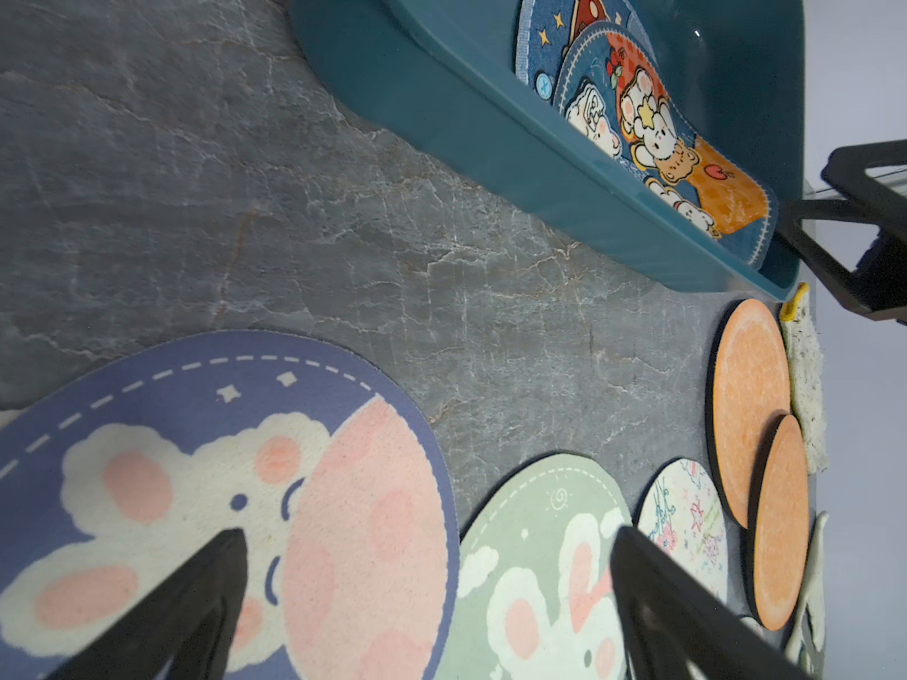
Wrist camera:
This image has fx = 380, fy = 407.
Q1. Would you need to subtract from the purple bunny coaster at x=165, y=470's x-coordinate to reach the centre's x?
A1. No

Q2. Hit the purple bunny coaster at x=165, y=470 from its left side, as seen in the image: would it move toward the picture's middle?
A2. Yes

